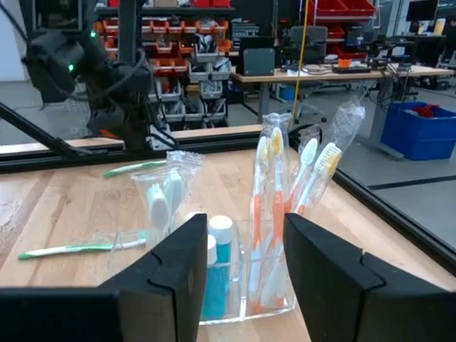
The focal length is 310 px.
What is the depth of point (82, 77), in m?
0.48
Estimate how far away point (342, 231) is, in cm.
44.5
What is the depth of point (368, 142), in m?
3.12
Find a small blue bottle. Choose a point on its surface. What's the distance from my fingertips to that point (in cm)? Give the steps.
Where the fingertips would meet: at (246, 224), depth: about 10.9 cm
Small blue bottle: at (220, 223), depth: about 30.5 cm
Forward = object depth - fingertip depth = 30.5 - 10.9 = 19.6 cm
Right of the fingertips: about -0.6 cm
Down from the fingertips: about 3.2 cm
Distance = sqrt(forward^2 + right^2 + down^2) = sqrt(19.6^2 + (-0.6)^2 + 3.2^2) = 19.9 cm
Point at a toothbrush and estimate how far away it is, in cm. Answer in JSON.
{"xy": [310, 152], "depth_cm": 33.0}
